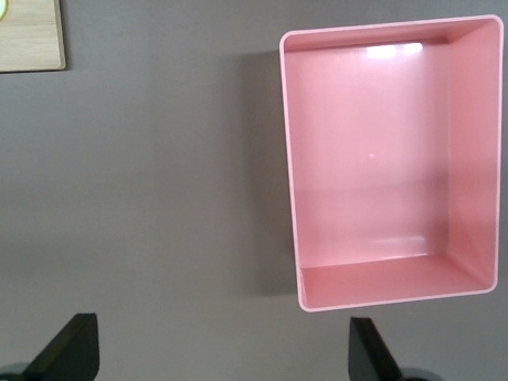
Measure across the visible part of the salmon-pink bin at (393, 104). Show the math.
True size ≈ 25.1 cm
Edge pixels: (288, 171), (499, 155)
Apparent size = √((499 − 288)² + (171 − 155)²) = 212 px
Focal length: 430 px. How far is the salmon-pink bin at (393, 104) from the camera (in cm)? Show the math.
Depth = focal length × true size ÷ apparent size = 430 × 25.1 ÷ 212 = 50.9 cm
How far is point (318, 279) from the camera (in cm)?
56.4
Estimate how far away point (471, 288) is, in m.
0.514
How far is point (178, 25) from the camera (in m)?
0.534
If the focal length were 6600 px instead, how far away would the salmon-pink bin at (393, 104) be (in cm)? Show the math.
Depth = focal length × true size ÷ apparent size = 6600 × 25.1 ÷ 212 = 781.4 cm
